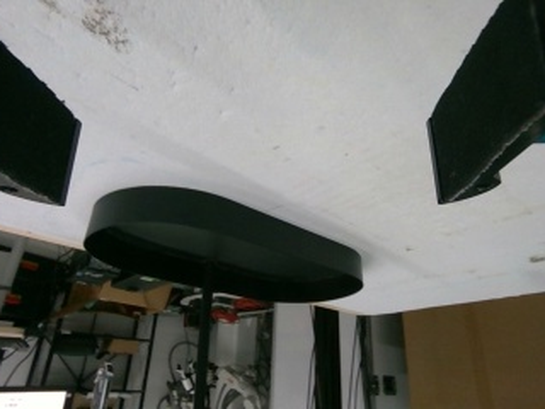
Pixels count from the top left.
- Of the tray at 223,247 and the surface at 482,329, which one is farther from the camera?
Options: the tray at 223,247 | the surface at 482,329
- the surface at 482,329
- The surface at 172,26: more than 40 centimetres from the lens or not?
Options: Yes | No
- No
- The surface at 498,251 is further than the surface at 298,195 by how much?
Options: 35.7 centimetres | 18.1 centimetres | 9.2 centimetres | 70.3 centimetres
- 9.2 centimetres
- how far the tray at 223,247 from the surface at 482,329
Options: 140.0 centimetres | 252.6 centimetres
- 140.0 centimetres
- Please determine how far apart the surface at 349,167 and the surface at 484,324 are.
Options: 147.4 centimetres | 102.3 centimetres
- 147.4 centimetres
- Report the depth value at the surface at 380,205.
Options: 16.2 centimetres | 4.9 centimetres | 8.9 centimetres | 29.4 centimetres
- 29.4 centimetres
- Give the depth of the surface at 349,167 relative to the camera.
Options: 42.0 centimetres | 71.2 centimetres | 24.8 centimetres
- 24.8 centimetres
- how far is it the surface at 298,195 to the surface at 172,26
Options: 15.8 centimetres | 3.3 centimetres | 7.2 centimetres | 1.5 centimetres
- 15.8 centimetres
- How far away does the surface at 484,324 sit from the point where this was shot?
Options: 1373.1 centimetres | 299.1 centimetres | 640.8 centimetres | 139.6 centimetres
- 139.6 centimetres
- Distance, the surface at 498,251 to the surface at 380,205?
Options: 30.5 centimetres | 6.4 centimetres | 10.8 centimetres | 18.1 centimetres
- 18.1 centimetres
